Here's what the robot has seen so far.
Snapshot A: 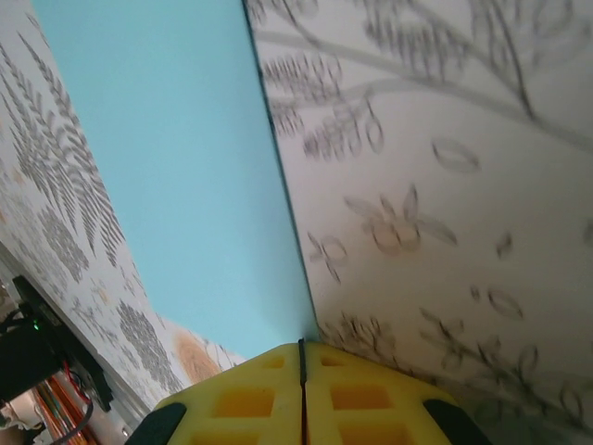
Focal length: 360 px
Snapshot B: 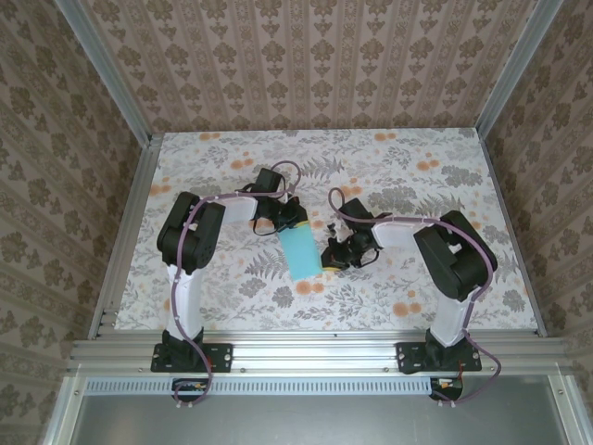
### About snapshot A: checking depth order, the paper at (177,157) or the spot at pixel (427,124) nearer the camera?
spot at pixel (427,124)

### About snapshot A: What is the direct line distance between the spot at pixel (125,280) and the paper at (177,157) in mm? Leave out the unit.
100

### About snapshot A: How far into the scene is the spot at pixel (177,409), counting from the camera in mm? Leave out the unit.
60

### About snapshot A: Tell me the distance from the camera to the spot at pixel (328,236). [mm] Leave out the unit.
72

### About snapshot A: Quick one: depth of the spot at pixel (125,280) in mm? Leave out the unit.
170

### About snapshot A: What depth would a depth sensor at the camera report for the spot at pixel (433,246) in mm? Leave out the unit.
58

